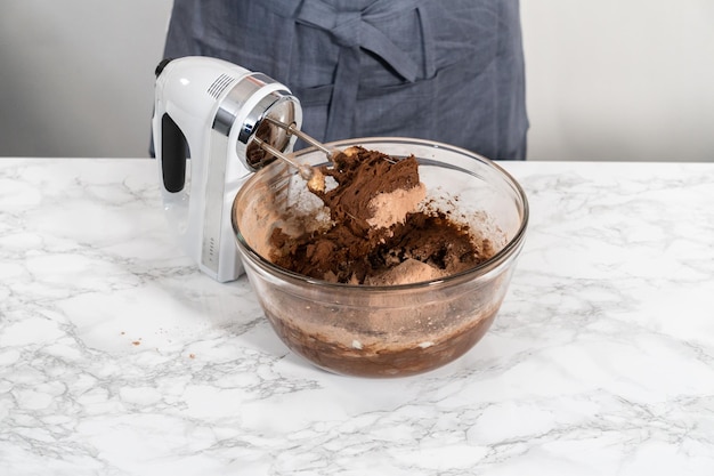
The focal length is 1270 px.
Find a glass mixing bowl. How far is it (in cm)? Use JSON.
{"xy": [389, 308], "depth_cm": 106.3}
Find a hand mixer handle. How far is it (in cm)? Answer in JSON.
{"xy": [172, 155], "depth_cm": 126.8}
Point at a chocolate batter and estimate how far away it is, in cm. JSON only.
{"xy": [371, 239], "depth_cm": 117.2}
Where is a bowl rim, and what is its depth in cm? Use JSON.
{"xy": [418, 285], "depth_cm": 104.5}
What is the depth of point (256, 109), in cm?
117.1
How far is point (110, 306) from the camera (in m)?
1.232
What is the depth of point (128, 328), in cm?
120.3
